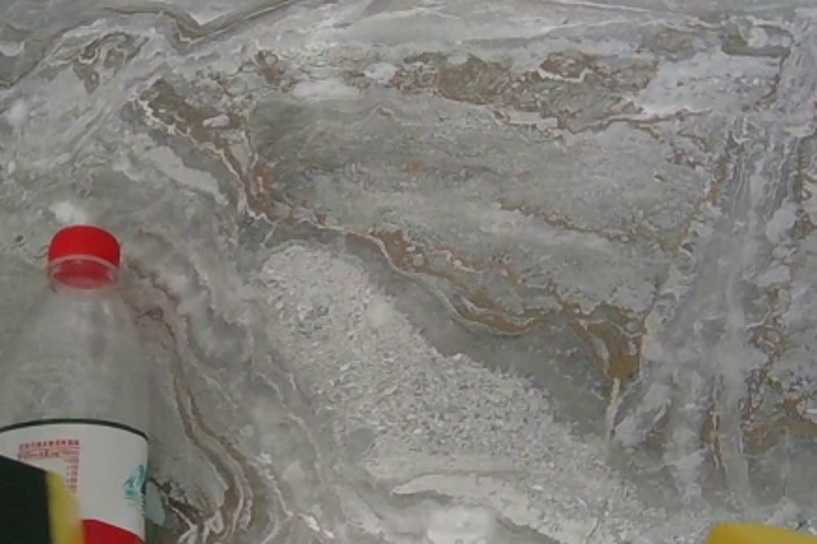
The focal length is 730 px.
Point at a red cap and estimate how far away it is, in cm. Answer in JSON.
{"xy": [77, 240], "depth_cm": 33.1}
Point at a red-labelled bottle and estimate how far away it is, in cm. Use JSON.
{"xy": [73, 399], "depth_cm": 28.3}
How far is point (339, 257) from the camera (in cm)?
32.7
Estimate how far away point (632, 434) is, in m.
0.250
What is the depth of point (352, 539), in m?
0.268
